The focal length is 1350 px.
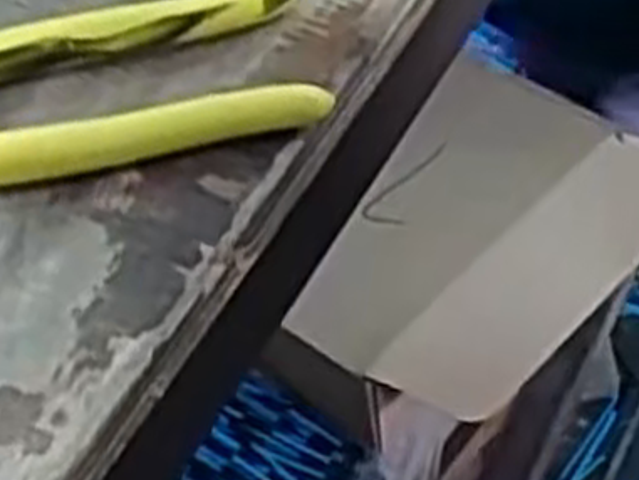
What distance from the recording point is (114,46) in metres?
0.367

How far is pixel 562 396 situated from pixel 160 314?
730 millimetres

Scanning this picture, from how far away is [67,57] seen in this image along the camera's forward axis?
1.202 feet

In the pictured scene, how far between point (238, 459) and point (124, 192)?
1.873ft

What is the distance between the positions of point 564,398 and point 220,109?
2.347 feet

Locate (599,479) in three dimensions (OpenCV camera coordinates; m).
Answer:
(0.240, 0.205, 1.160)

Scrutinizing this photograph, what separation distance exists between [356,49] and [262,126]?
4.2 cm

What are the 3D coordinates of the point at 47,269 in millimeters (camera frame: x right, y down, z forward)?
(-66, 7, 326)

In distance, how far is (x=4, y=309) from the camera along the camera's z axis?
1.049ft

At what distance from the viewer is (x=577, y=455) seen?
1167mm

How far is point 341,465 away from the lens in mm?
882

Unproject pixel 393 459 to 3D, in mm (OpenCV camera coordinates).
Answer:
(51, 151, 935)

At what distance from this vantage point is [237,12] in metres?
0.370

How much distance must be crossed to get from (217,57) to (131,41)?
0.024 metres

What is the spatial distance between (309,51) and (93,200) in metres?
0.076

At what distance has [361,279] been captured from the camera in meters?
1.020

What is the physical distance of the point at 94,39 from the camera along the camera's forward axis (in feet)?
1.200

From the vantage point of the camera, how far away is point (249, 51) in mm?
370
